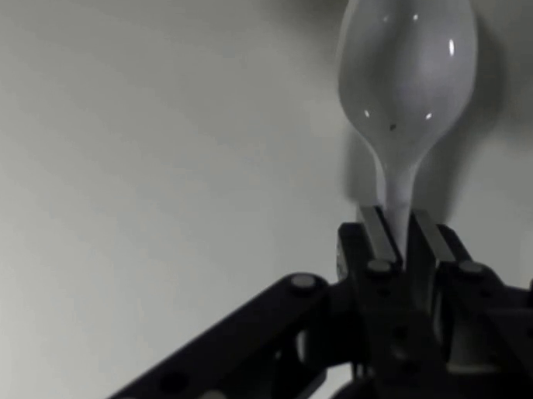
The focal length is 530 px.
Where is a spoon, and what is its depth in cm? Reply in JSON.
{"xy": [410, 49], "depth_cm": 15.3}
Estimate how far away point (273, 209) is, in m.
0.182
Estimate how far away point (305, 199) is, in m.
0.178
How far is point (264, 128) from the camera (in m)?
0.176
